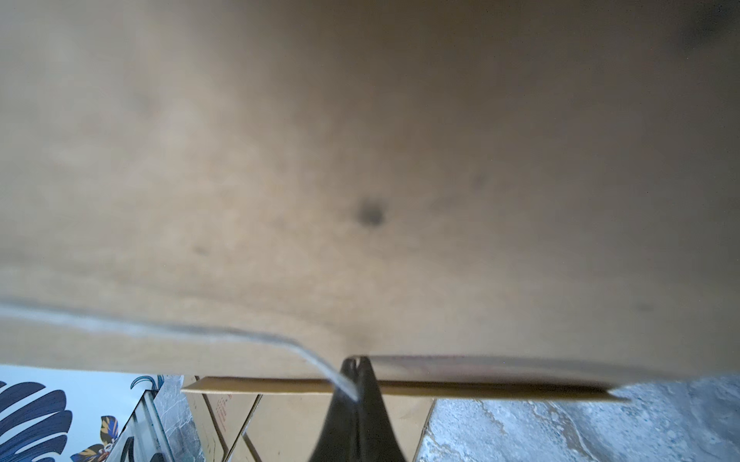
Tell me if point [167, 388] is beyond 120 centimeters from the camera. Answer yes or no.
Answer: No
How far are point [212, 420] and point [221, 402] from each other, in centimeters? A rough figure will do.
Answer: The real-world distance between point [212, 420] and point [221, 402] is approximately 3 centimeters.
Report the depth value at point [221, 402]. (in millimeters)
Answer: Looking through the camera, point [221, 402] is about 439 millimeters away.
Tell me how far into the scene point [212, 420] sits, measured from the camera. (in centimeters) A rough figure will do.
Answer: In this image, the depth of point [212, 420] is roughly 43 centimeters.
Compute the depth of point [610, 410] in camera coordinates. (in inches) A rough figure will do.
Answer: The estimated depth of point [610, 410] from the camera is 8 inches.
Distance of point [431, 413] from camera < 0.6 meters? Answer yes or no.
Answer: Yes
